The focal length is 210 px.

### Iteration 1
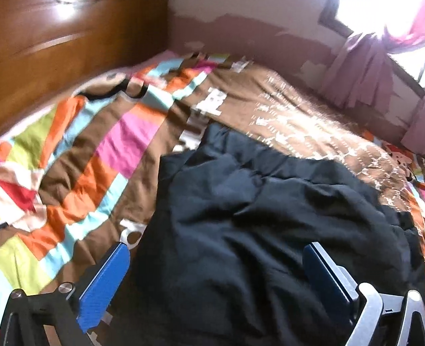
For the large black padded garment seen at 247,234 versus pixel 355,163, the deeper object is pixel 355,163.
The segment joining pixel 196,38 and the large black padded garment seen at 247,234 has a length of 1.197 m.
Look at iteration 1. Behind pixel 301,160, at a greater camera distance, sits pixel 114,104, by 0.199 m.

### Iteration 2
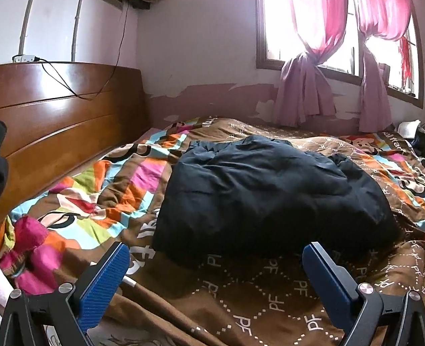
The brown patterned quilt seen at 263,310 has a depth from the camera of 0.240 m.
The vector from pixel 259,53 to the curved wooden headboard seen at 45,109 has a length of 1.316 m.
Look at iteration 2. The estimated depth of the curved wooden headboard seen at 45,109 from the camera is 0.532 m.
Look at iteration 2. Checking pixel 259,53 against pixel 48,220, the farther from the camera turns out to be pixel 259,53.
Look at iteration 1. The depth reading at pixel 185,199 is 0.187 m.
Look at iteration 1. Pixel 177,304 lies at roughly 0.137 m from the camera.
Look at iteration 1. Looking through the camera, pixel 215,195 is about 0.195 m away.
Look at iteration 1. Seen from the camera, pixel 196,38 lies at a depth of 1.019 m.
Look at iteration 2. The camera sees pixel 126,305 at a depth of 0.179 m.
